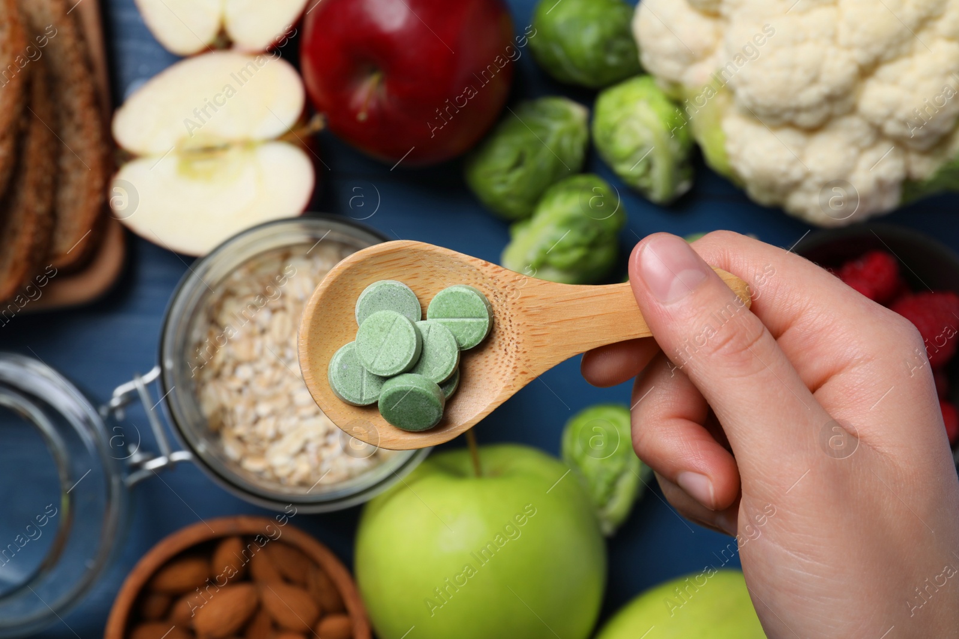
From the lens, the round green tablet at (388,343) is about 0.209 meters away.
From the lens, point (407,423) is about 0.211 meters away.
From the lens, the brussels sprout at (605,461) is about 0.283 meters away.
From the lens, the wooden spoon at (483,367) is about 0.219 meters away.
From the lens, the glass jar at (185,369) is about 0.270 meters away.
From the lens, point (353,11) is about 0.263 meters away.
